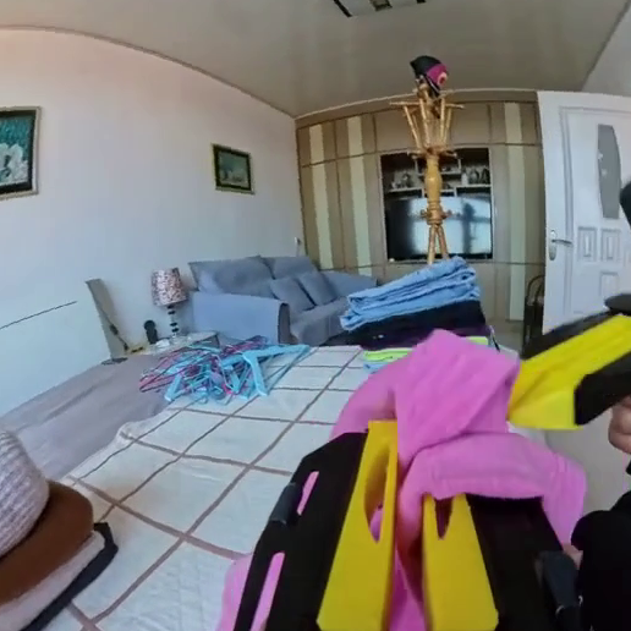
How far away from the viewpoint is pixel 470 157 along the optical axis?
4.229 m

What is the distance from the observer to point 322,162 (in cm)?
507.0

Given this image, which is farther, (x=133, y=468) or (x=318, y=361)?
(x=318, y=361)

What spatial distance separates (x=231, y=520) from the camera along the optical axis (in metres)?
0.502

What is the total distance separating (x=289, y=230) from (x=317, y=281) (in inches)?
40.12

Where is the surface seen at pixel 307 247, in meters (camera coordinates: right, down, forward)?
(-0.138, -1.030, 5.334)

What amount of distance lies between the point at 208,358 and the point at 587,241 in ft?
8.863

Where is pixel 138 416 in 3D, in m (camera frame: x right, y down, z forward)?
(-0.627, 0.304, 1.103)

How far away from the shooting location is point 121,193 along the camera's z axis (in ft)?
9.079

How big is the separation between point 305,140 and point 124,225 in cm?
330.7

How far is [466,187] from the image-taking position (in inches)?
170.92

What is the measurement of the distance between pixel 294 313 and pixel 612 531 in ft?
10.749

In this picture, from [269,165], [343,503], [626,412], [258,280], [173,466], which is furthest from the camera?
[269,165]

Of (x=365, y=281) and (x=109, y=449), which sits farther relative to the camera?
(x=365, y=281)

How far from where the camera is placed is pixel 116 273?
8.819 feet

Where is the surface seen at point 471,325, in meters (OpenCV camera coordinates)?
(0.484, 0.015, 1.016)

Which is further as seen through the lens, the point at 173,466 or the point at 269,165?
the point at 269,165

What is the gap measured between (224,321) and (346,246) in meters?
2.693

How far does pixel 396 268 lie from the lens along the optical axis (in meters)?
4.790

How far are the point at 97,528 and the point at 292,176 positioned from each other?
520.1 centimetres

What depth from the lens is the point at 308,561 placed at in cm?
6.3

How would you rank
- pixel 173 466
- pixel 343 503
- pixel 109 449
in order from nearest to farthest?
pixel 343 503 < pixel 173 466 < pixel 109 449

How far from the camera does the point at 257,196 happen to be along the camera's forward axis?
4382mm
